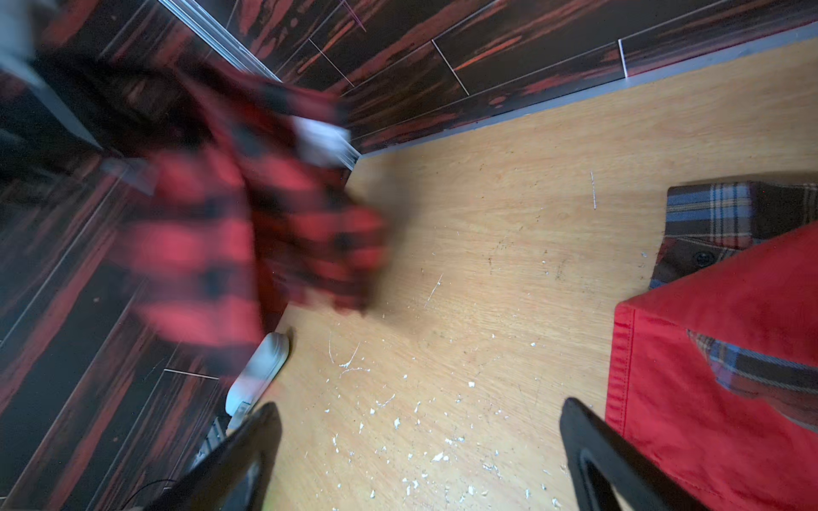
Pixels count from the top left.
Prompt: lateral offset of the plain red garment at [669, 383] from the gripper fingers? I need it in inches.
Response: 7.9 inches right

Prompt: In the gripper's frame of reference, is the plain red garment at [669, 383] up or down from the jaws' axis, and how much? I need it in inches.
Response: 4.0 inches down

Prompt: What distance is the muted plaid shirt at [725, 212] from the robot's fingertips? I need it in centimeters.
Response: 30.9 centimeters

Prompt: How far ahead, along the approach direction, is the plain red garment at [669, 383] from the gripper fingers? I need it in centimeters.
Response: 9.2 centimeters

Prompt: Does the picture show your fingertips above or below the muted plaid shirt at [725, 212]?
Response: below

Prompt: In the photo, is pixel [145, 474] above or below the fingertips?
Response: below

